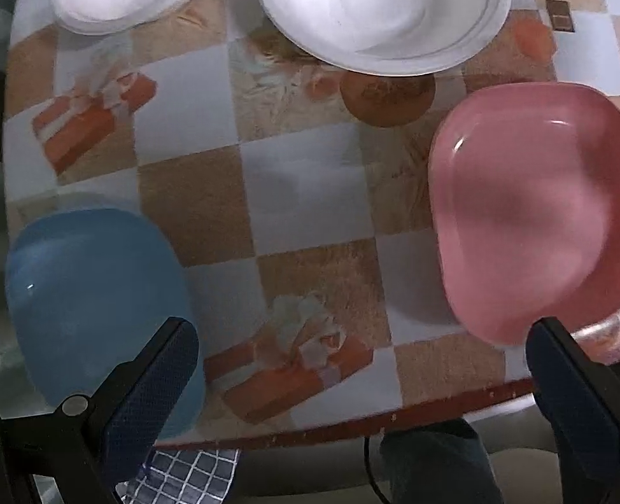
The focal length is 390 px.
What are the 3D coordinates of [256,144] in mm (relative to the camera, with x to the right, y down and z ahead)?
(-34, -66, 236)

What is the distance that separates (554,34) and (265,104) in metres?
0.21

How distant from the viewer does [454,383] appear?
24.6 centimetres

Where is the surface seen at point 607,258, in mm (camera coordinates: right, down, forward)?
(196, 9, 208)

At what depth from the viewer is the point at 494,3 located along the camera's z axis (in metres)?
0.17

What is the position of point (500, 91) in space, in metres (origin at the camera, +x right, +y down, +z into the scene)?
(0.111, -0.094, 0.199)

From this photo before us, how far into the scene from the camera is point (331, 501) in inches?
27.66

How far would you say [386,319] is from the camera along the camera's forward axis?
24.4cm

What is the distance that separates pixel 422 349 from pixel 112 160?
9.63 inches

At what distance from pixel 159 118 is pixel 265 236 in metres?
0.11

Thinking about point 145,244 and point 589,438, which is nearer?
point 589,438

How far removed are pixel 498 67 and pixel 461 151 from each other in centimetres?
6.6

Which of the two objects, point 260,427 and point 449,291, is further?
point 260,427

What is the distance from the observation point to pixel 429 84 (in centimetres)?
22.1

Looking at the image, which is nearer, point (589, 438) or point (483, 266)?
point (589, 438)

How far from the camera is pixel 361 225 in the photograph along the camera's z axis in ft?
0.78

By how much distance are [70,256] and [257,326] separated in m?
0.14

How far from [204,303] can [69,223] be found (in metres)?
0.11

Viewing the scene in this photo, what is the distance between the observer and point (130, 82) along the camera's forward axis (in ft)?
0.78

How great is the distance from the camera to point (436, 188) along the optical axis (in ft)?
0.71

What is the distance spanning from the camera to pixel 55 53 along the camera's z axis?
23.8 centimetres
